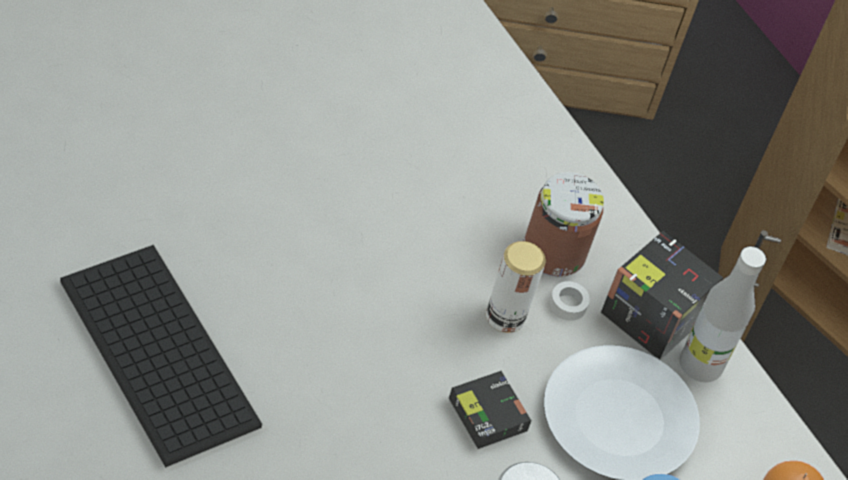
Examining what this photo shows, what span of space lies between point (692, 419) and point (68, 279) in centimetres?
80.9

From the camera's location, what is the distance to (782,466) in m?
2.263

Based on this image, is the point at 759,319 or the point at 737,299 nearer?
the point at 737,299

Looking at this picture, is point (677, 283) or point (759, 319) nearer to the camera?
point (677, 283)

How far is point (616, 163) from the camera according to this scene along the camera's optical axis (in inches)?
148.17

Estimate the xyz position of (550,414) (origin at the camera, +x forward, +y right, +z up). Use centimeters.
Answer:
(231.7, 15.8, -21.9)

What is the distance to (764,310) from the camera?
11.770 ft

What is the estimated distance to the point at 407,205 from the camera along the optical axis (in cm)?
251.0

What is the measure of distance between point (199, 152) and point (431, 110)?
1.121ft

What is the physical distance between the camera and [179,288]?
7.709 ft

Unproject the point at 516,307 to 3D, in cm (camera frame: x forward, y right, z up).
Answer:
(235.6, 11.8, -8.6)

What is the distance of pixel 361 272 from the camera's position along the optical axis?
95.60 inches

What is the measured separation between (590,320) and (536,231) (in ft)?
0.453

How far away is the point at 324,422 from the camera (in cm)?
227.7

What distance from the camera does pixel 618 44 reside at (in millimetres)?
3673

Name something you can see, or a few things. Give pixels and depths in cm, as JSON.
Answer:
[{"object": "can", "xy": [515, 286], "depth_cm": 232.2}, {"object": "box", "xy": [489, 409], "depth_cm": 229.5}]

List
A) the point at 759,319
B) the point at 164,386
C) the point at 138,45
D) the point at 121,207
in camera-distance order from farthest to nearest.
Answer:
the point at 759,319
the point at 138,45
the point at 121,207
the point at 164,386

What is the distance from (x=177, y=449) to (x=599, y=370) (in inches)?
21.84
